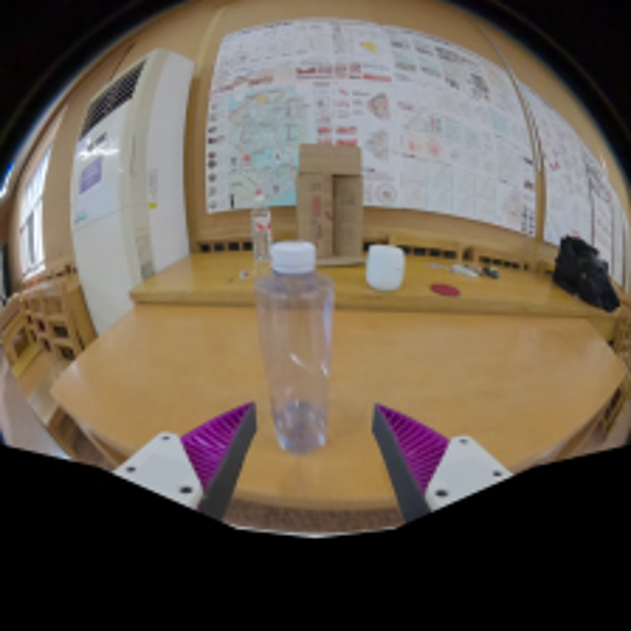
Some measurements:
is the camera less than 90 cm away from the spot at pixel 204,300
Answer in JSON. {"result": true}
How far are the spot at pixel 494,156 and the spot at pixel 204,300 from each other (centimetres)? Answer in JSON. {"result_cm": 134.7}
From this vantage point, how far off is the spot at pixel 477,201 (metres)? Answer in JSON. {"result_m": 0.846}
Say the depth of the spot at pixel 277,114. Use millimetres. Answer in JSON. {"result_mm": 763}
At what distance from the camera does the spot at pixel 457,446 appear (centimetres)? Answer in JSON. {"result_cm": 8.7}
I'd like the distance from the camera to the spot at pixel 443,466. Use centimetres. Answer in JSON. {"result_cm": 7.6}
